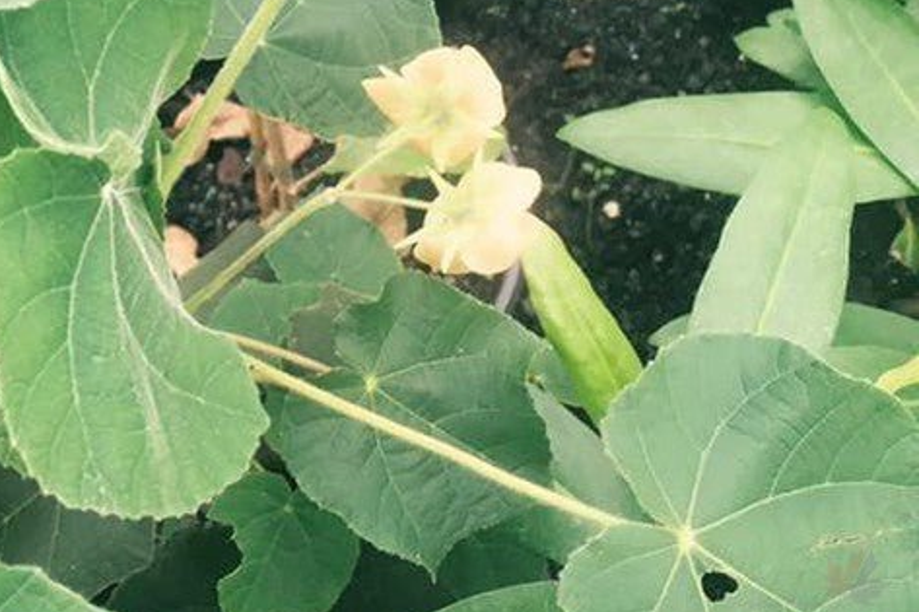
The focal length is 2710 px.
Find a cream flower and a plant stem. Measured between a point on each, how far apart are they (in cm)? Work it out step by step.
Cream flower: at (442, 103), depth ~ 77.5 cm
Plant stem: at (432, 445), depth ~ 75.9 cm
Offset across the image ~ 9.5 cm
Depth offset = 77.5 - 75.9 = 1.6 cm
Straight-line distance = sqrt(offset across the image**2 + depth offset**2) = sqrt(9.5**2 + 1.6**2) = 9.6 cm
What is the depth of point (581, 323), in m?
0.90
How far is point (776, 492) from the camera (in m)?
0.75
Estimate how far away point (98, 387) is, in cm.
70.2
